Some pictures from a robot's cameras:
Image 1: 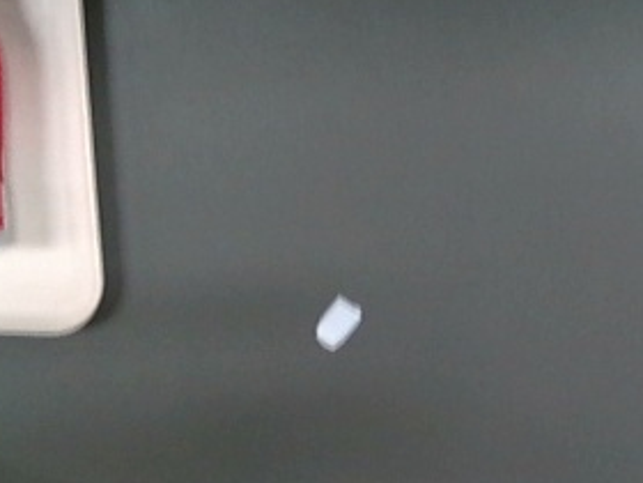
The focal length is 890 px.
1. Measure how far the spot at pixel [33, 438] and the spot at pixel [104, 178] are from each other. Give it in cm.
17.9 cm
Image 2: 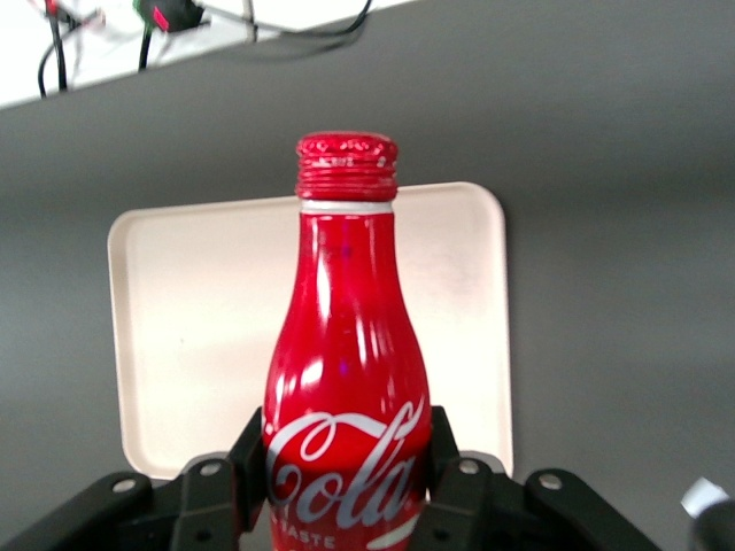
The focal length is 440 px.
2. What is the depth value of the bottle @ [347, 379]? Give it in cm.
10.6 cm
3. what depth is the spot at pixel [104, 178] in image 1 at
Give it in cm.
56.9 cm
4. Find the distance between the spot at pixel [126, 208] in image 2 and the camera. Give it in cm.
44.9 cm
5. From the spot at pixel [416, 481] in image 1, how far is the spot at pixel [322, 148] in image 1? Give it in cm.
21.9 cm
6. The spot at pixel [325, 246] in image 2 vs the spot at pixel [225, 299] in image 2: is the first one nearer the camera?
Yes
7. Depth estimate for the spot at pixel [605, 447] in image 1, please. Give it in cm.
53.4 cm
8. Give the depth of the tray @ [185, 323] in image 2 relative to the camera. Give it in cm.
43.6 cm
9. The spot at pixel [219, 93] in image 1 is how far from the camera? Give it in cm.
54.6 cm
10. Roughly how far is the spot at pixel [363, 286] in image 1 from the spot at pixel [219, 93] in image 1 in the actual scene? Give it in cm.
14.5 cm
